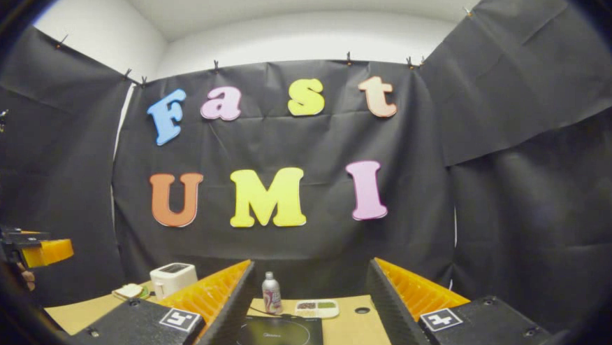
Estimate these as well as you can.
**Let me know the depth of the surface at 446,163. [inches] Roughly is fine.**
40

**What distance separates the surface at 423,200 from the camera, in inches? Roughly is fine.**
39

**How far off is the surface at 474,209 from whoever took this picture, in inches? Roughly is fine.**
31

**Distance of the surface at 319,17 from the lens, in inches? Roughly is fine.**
83

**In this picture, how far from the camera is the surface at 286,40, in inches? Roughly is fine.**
79

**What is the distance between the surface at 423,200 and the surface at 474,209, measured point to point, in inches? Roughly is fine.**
11

